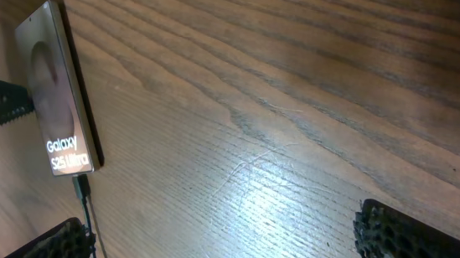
* **TCP correction for the phone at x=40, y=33:** 0.162 meters left; 0.051 meters up
